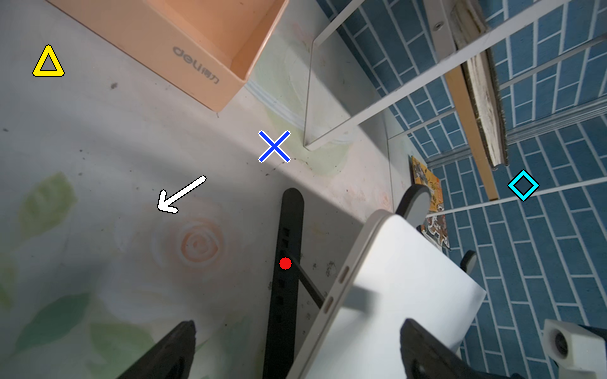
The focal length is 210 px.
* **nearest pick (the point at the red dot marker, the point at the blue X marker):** The point at the red dot marker
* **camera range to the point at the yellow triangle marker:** 11.6 cm
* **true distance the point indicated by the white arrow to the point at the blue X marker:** 12.2 cm
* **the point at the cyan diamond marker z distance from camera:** 63.4 cm
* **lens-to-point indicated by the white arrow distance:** 14.0 cm
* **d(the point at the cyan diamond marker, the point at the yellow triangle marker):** 96.2 cm
